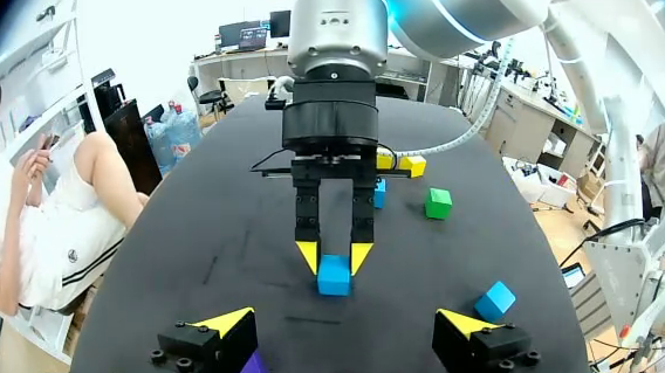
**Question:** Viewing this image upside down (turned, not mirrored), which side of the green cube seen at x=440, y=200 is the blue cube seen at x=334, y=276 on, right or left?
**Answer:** right

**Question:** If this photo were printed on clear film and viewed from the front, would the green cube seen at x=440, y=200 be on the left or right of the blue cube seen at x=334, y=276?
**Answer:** right

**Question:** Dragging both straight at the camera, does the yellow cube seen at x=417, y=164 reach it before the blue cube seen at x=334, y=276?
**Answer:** no

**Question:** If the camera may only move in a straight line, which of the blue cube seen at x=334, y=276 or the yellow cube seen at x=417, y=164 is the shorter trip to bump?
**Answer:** the blue cube

